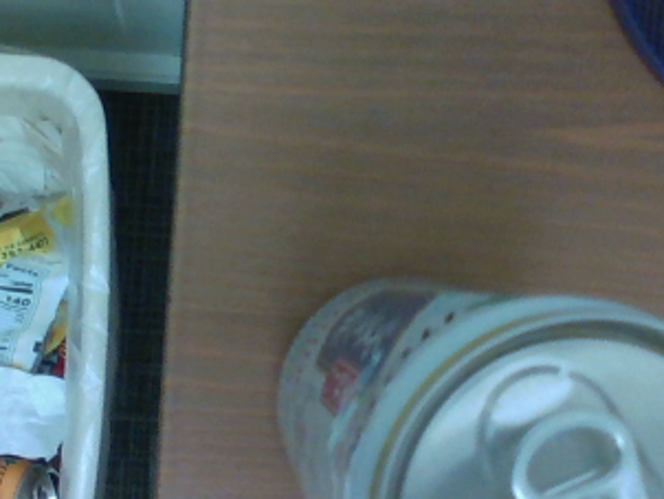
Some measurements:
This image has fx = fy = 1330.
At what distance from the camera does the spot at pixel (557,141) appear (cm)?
Close to 32.8 cm.

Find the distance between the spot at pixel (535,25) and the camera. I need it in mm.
The camera is 328 mm from the spot at pixel (535,25).

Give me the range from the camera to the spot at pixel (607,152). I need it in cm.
I'd estimate 32.9 cm.

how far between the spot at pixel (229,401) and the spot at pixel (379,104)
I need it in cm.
approx 8.0 cm

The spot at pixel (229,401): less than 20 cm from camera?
No.

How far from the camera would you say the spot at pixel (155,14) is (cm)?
Its depth is about 83.2 cm.

